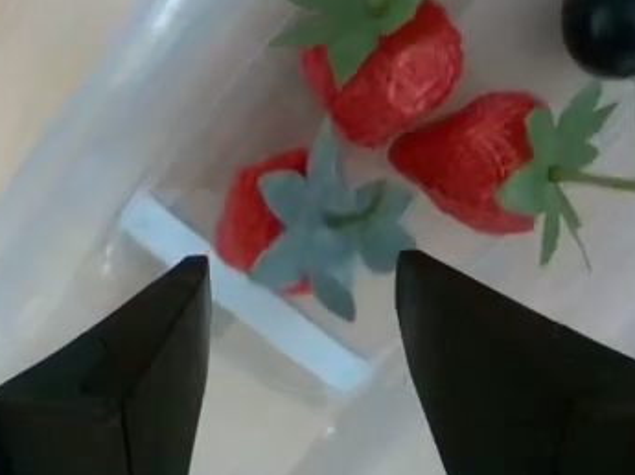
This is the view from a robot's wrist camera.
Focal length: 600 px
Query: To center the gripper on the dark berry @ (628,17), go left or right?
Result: The dark berry @ (628,17)? right.
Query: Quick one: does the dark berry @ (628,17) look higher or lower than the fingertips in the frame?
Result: In the frame, the dark berry @ (628,17) appears higher than the fingertips.
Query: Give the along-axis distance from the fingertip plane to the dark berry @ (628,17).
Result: Looks like 0.027 m.
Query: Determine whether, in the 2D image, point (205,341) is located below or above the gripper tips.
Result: Point (205,341) appears below the gripper tips in the 2D image.
